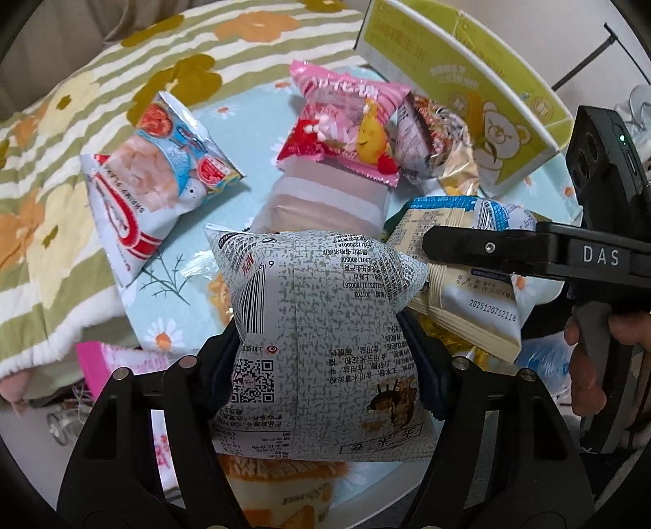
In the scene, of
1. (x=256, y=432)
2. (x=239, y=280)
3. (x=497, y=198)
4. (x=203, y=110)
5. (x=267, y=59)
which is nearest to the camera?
(x=256, y=432)

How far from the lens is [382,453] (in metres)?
0.069

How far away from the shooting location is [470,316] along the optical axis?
11.6 centimetres

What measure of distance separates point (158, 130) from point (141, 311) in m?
0.149

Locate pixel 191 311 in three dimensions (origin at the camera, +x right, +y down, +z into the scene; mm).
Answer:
(-108, 51, 177)

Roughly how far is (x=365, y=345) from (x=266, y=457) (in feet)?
0.183

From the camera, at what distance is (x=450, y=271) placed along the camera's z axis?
125 mm

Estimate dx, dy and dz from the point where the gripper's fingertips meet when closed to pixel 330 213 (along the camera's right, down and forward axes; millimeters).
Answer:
(3, -61, 53)

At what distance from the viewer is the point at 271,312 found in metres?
0.078

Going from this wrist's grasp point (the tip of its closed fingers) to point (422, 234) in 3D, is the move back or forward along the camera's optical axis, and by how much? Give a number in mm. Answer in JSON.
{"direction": "forward", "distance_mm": 20}

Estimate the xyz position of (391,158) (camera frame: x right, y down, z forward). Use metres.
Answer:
(0.057, -0.079, 0.205)

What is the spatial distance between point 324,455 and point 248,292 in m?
0.066

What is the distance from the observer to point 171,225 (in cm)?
16.8

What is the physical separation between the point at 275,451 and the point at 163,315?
0.158 metres

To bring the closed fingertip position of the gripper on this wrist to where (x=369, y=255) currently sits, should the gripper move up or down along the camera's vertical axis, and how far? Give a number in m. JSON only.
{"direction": "up", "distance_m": 0.032}

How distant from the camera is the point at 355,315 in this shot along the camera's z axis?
82 mm

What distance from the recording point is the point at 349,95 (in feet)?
0.592

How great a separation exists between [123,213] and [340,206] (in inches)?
6.55

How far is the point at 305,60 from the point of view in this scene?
1.810 feet

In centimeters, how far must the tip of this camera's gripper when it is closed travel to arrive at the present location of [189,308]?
12.1

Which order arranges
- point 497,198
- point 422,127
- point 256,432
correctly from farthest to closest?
1. point 497,198
2. point 422,127
3. point 256,432

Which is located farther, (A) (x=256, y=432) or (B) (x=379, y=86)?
(B) (x=379, y=86)

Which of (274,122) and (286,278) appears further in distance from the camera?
(274,122)

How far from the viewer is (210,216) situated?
7.94 inches

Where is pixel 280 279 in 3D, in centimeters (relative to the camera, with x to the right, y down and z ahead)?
(-1.5, 1.0, 8.3)

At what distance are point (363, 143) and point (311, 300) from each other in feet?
0.522

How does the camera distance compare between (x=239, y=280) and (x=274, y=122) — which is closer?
(x=239, y=280)
